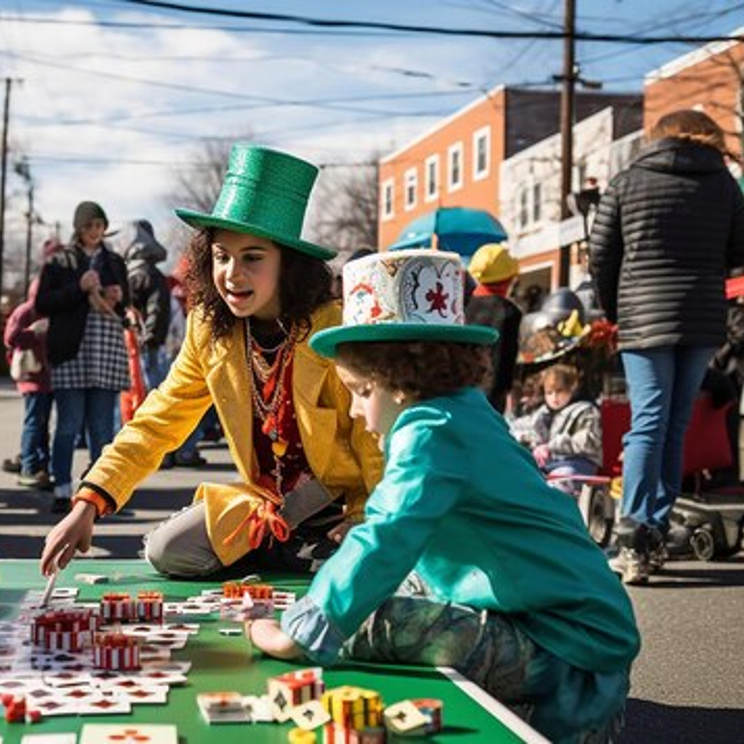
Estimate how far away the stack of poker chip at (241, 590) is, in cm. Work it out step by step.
Edge pixels: (221, 589), (273, 592)
Actual span: about 13.8 cm
Apparent span = sqrt((273 - 221)^2 + (592 - 589)^2) = 52 px
Focal length: about 1280 px
Depth = focal length * actual span / apparent span = 1280 * 13.8 / 52 = 339.7 cm
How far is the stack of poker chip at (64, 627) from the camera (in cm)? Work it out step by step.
Edge pixels: (30, 630), (96, 630)
Actual span: about 14.3 cm
Apparent span = 96 - 30 = 66 px
Depth = focal length * actual span / apparent span = 1280 * 14.3 / 66 = 277.3 cm
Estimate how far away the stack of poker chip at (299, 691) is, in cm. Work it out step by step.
Edge pixels: (267, 693), (322, 677)
Actual span: about 10.3 cm
Apparent span = sqrt((322 - 267)^2 + (693 - 677)^2) = 57 px
Depth = focal length * actual span / apparent span = 1280 * 10.3 / 57 = 231.3 cm
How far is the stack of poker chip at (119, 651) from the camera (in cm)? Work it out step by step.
Edge pixels: (92, 651), (140, 651)
Actual span: about 9.6 cm
Apparent span = 140 - 92 = 48 px
Depth = focal length * actual span / apparent span = 1280 * 9.6 / 48 = 256.0 cm
